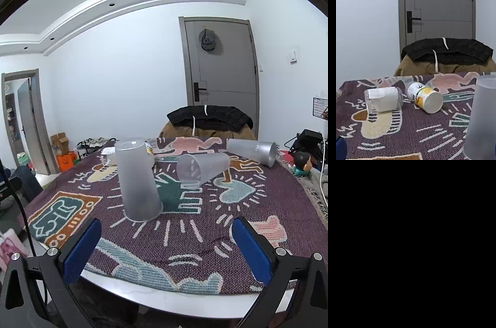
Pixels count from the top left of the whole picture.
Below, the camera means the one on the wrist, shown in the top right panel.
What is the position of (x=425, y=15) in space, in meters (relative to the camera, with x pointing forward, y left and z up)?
(1.856, -0.103, 0.705)

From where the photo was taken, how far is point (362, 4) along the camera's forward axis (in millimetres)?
1712

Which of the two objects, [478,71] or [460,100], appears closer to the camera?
[460,100]

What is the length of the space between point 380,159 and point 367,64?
1.702 m

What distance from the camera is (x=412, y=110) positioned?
0.515m

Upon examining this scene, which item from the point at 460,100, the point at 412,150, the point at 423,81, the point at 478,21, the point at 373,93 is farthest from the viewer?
the point at 478,21

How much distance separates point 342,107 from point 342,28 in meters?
1.526

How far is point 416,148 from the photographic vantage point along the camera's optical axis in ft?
1.142

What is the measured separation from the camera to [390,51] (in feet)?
6.304

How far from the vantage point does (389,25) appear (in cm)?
183.2

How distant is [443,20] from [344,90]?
1.582 meters

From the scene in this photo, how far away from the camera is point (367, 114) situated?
491mm

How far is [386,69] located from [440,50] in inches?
44.04

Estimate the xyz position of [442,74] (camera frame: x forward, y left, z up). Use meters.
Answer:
(0.720, -0.106, 0.021)

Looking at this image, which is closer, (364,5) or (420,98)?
(420,98)

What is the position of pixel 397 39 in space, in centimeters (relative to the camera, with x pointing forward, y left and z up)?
(189.2, 20.5, 44.0)

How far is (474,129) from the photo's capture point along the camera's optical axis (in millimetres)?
292

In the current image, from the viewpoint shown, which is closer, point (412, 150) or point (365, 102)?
point (412, 150)

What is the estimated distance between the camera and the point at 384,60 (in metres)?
1.939

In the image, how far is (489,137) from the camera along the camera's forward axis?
0.913ft

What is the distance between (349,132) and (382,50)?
1579 millimetres

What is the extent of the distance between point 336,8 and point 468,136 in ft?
6.161

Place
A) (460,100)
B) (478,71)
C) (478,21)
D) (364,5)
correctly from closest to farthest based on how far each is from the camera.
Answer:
(460,100)
(478,71)
(364,5)
(478,21)
